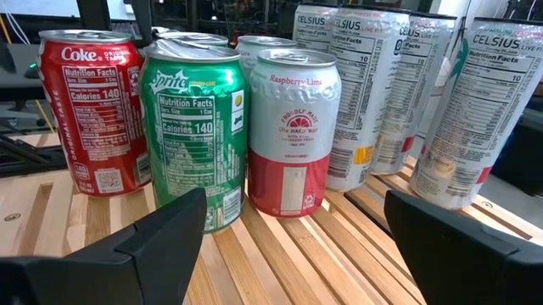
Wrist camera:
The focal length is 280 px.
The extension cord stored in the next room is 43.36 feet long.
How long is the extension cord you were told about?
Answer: 43.36 feet
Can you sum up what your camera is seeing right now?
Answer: Several drink cans stand on a slatted wooden surface, with the two dark fingers of a gripper in the foreground.
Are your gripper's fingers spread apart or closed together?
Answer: They are spread apart.
how much further forward from the jaw tips to the raspberry-lime can near (292, 127)
Give it in cm. No need to be exact.
Answer: 8
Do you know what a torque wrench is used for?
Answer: It tightens a bolt or nut to a specific torque.
